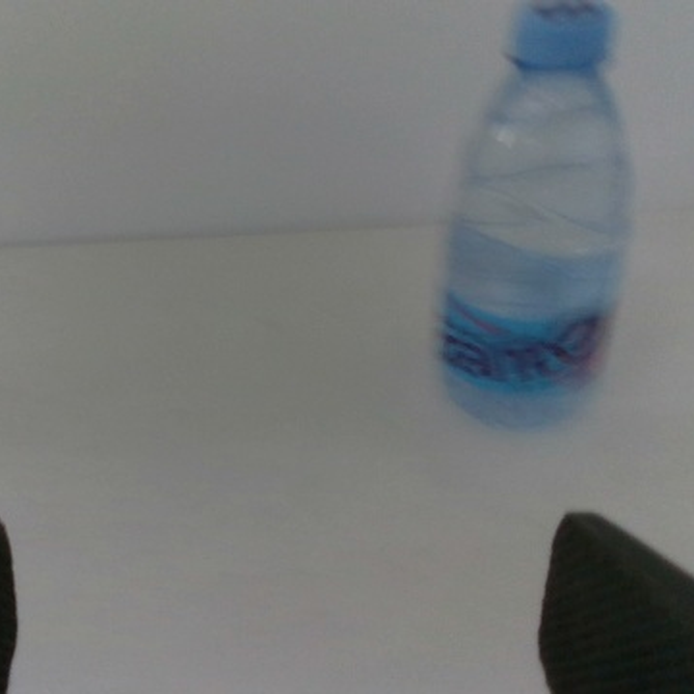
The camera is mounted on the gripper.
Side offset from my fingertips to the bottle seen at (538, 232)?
10.2 cm right
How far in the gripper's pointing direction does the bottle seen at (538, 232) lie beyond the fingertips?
20.6 cm
